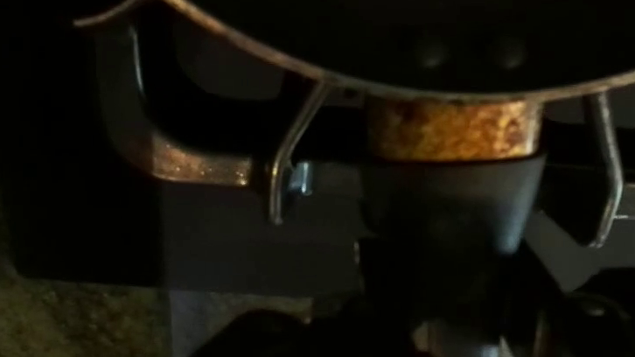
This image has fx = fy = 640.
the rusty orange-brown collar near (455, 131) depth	134 mm.
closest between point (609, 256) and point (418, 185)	Point (418, 185).
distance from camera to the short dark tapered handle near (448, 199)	138 mm.
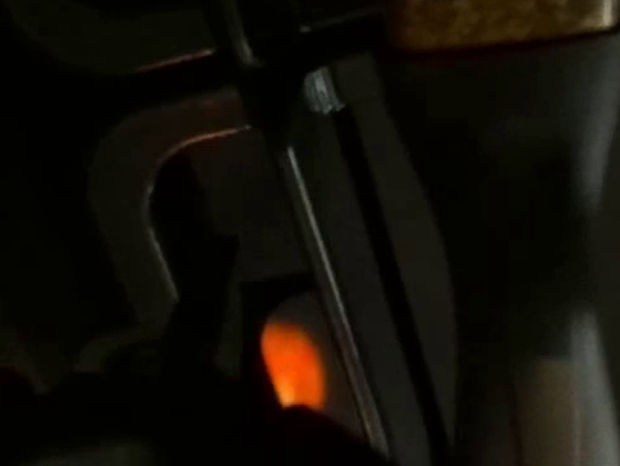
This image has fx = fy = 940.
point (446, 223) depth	176 mm.
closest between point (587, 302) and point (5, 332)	Point (587, 302).
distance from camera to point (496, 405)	180 mm.
